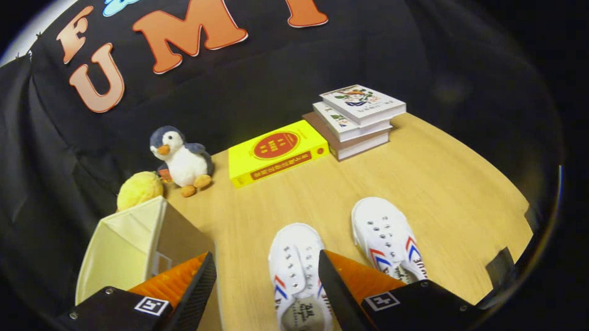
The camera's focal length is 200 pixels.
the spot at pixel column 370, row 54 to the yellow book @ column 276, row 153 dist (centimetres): 64
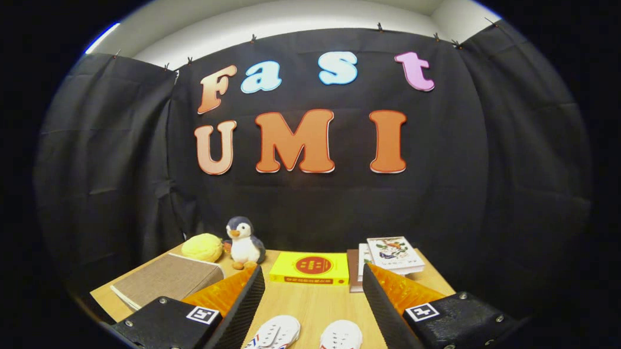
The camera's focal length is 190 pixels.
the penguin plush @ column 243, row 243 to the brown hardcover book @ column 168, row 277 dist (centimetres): 36
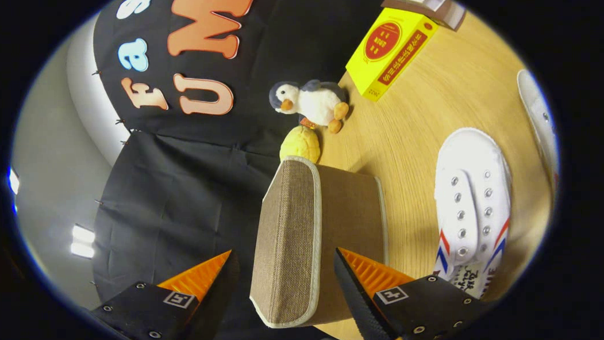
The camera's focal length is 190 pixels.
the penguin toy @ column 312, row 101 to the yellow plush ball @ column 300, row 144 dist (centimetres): 16
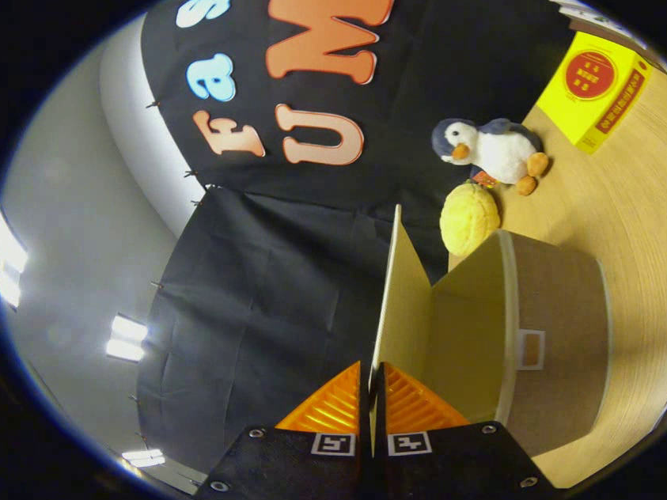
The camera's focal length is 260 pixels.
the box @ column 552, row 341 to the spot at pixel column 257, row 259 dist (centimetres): 120
